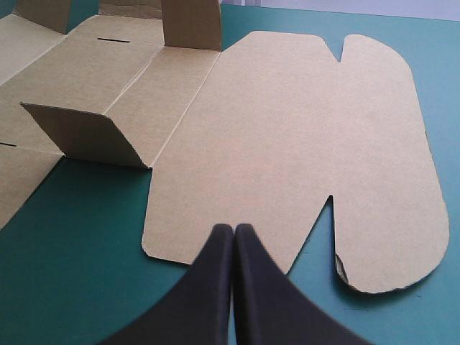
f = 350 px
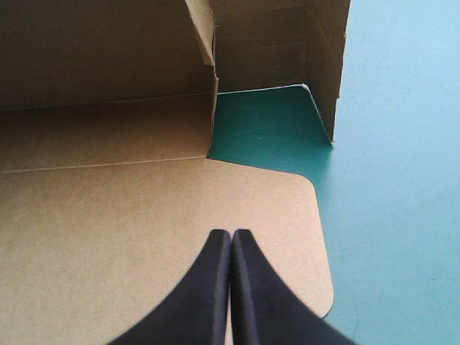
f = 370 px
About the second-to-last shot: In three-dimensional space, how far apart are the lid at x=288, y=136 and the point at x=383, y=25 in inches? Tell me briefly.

Somewhere around 14.4in.

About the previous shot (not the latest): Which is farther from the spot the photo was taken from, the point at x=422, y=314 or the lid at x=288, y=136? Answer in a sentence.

I'd go with the lid at x=288, y=136.

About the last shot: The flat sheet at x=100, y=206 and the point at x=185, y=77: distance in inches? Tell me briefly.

About 6.3in, straight-line.

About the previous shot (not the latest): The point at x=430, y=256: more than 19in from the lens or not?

No.

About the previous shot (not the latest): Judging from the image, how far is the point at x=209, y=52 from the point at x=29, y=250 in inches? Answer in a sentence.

They're about 14.7in apart.

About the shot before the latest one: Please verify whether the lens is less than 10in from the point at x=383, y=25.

No.

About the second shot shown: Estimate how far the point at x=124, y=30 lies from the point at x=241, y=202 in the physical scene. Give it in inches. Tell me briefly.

About 7.3in, straight-line.

